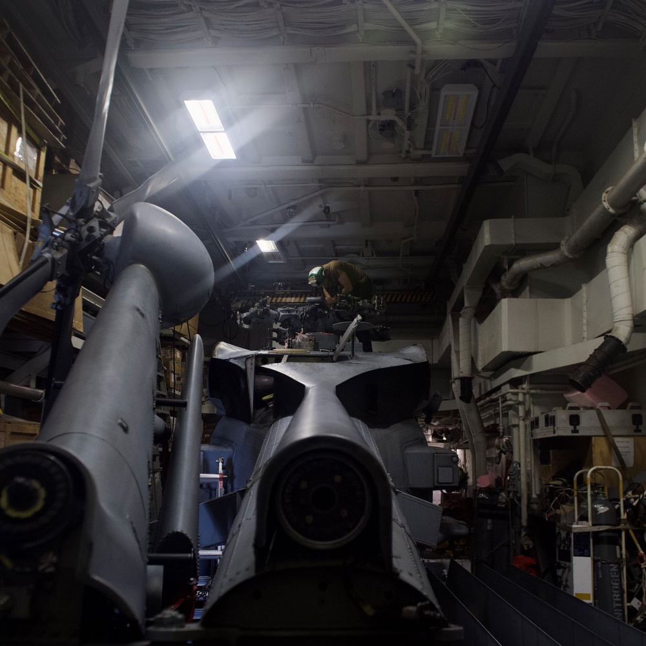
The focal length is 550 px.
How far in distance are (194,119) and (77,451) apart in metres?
7.90

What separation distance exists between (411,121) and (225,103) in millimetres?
2952

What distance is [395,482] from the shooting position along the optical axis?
13.1ft

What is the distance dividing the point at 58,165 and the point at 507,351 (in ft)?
26.2

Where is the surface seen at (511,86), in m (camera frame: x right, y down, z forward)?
(2.55, -3.21, 7.50)

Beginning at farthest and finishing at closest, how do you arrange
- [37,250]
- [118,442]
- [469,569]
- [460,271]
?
[460,271]
[469,569]
[37,250]
[118,442]

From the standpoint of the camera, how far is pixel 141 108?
325 inches

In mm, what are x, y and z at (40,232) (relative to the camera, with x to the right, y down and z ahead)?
(-1844, -592, 3611)

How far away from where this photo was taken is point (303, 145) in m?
9.85

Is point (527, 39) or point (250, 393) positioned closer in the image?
point (250, 393)

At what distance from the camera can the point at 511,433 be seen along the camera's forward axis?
11.1 m

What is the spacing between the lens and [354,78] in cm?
820

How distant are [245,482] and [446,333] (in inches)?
469

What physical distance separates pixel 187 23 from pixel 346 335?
490 centimetres

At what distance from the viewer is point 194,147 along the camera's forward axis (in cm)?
973

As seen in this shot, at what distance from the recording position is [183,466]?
321 centimetres

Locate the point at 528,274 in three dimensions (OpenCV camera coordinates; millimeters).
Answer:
(3924, -921, 10586)

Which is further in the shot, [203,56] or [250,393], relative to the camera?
[203,56]

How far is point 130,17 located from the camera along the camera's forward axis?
268 inches

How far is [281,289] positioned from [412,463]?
34.9ft

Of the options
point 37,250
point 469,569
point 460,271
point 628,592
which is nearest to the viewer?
point 37,250

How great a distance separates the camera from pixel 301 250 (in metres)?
15.1

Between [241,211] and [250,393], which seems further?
[241,211]
